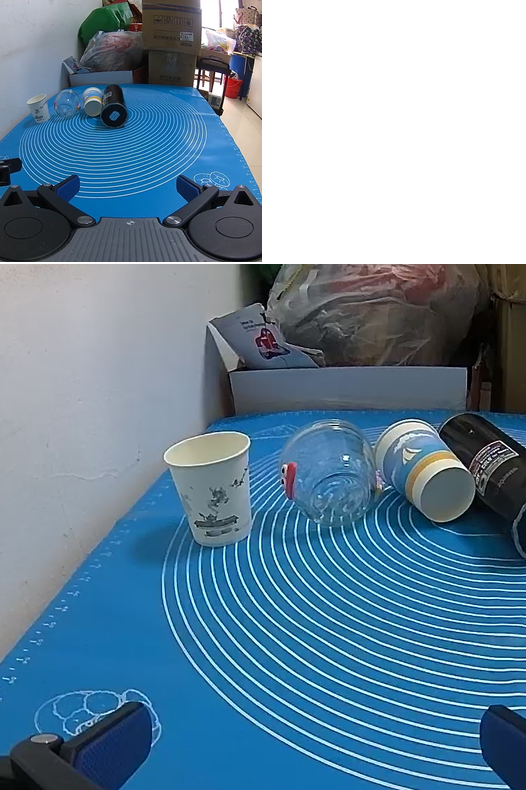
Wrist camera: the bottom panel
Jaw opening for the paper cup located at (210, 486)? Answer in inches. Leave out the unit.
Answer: 2.2
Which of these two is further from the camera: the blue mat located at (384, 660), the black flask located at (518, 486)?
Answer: black flask
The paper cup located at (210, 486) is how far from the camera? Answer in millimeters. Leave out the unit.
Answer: 371
